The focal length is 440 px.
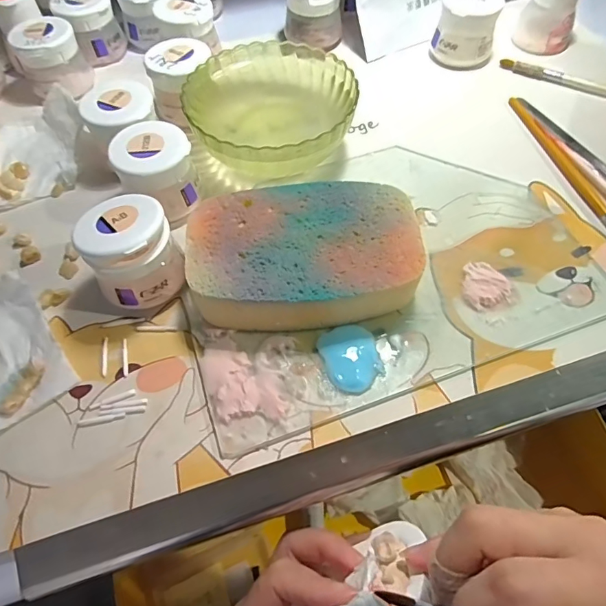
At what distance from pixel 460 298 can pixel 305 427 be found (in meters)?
0.125

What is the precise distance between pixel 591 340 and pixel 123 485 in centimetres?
27.4

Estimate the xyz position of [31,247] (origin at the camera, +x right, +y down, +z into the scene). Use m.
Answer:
(-0.182, -0.037, 0.297)

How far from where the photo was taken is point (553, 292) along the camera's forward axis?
27.8 centimetres

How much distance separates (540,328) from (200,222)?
21.3cm

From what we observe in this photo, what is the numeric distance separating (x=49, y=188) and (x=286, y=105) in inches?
7.56

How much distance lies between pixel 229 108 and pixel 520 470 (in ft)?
1.330

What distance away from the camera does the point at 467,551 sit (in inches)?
6.84

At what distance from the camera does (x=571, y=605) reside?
0.475 ft

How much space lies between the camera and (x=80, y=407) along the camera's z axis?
0.247 meters

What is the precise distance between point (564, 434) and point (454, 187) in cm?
26.2

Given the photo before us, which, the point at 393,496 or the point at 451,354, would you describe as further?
the point at 393,496

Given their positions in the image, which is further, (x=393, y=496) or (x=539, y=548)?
(x=393, y=496)

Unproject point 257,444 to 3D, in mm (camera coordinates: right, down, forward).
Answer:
(-24, 74, 232)

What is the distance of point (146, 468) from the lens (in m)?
0.228

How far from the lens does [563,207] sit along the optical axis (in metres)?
0.319

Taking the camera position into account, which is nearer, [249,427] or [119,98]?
[249,427]

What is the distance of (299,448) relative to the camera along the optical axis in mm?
232

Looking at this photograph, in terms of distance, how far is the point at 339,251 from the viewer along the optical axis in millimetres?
253

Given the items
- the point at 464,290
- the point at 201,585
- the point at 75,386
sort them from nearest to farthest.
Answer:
the point at 75,386 < the point at 464,290 < the point at 201,585

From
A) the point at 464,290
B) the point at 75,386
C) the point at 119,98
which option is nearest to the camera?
the point at 75,386

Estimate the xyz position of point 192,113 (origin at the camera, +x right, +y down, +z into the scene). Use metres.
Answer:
(-0.080, -0.138, 0.322)

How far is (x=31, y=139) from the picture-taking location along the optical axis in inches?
14.39
